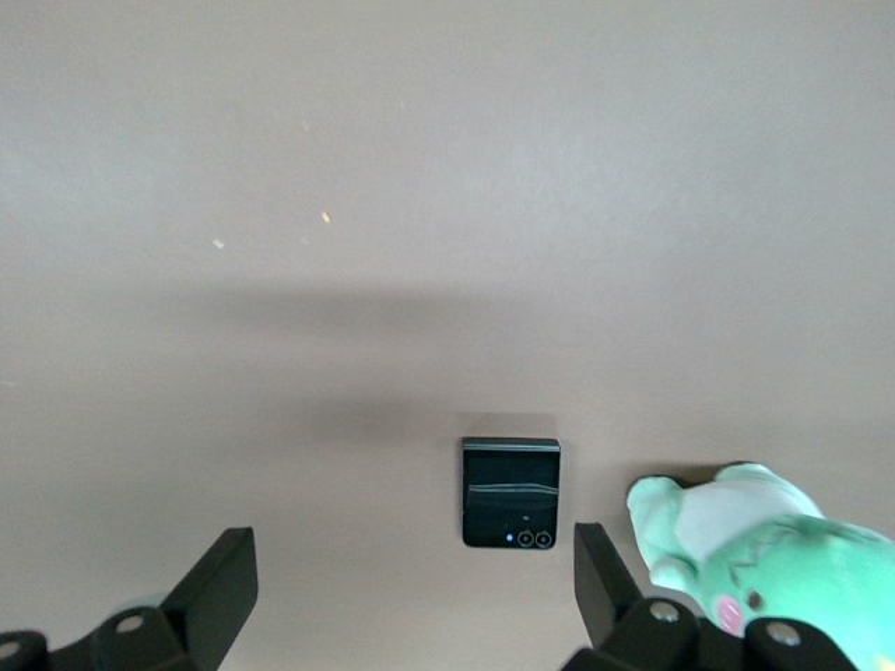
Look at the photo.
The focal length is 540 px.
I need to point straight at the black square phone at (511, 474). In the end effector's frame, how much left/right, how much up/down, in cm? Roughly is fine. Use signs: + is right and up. 6, -6
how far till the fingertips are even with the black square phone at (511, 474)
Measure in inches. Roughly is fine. 9
